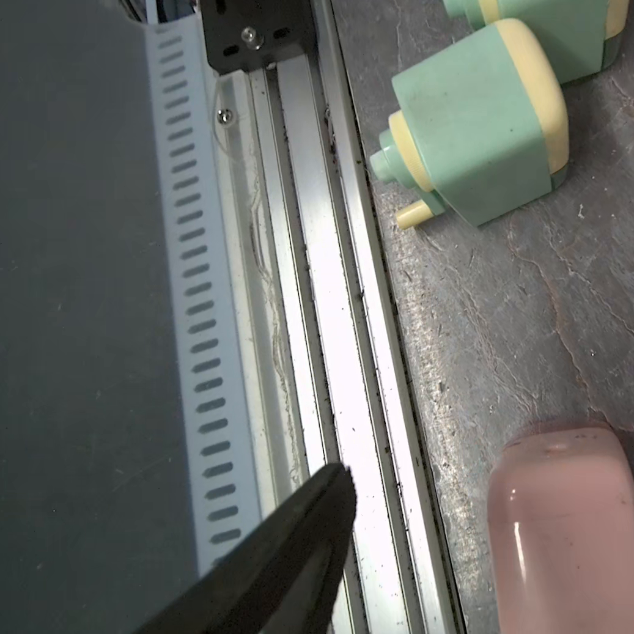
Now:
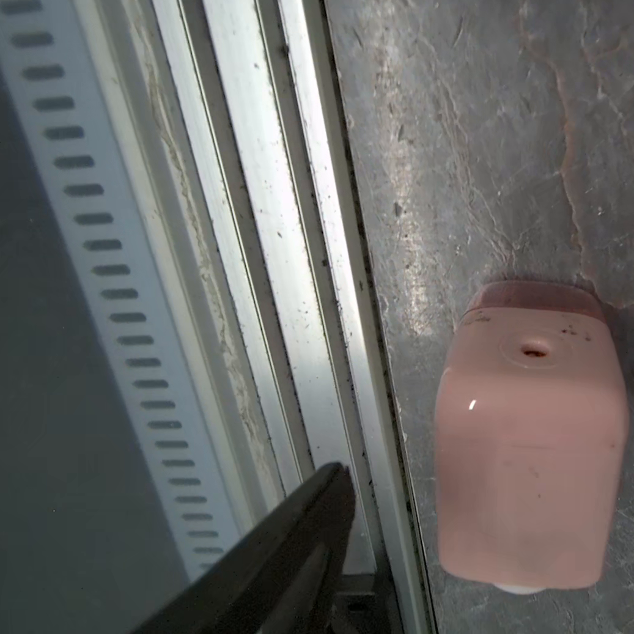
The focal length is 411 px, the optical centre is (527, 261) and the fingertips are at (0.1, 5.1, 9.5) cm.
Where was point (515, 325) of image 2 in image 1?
[539, 441]
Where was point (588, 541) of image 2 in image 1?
[633, 611]
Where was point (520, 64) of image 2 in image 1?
[514, 266]
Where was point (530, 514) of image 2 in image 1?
[576, 589]
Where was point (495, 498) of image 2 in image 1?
[544, 578]
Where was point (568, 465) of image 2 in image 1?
[594, 528]
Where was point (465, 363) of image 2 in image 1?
[503, 469]
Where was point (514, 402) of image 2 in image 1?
[543, 483]
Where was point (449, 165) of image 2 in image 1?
[476, 344]
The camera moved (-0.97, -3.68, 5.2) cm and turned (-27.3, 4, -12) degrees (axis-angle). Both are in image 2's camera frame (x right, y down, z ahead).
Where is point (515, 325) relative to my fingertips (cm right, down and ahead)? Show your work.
Match in image 1: (539, 441)
Lens distortion: small, but non-square pixels can throw off triangulation
Estimated depth ≈ 13.1 cm
Right of the camera = (x - centre x) × depth / focal length = (515 - 527) × 13.1 / 411 = -0.4 cm
Down from the camera = (y - centre y) × depth / focal length = (325 - 261) × 13.1 / 411 = 2.0 cm
From the fingertips = (right, down, depth) - fingertips = (-0.4, 2.0, 13.1) - (0.1, 5.1, 9.5) = (-0.5, -3.1, 3.6) cm
If I closed now, would that point be between the fingertips? no
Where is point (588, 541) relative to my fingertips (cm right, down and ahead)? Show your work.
Match in image 1: (633, 611)
Lens distortion: small
Corrected for the turn = (633, 611) rotated by (27.3, -4, 12) degrees = (543, 364)
Parallax in y = 364 - 541 = -177 px
Pixels from centre = 364 - 261 = 103 px
Depth = (focal length × move down - pixels from centre × move ahead) / parallax = (411 × (-3.68) - 103 × 5.2) / (-177) = (-1512.48 - 535.6) / (-177) = -2048.08 / (-177) = 11.6 cm
Right of the camera ≈ 1.7 cm
Down from the camera ≈ 7.4 cm
From the fingertips = (right, down, depth) - fingertips = (1.7, 7.4, 11.6) - (0.1, 5.1, 9.5) = (1.6, 2.3, 2.1) cm
If I closed now, would that point be between the fingertips? no
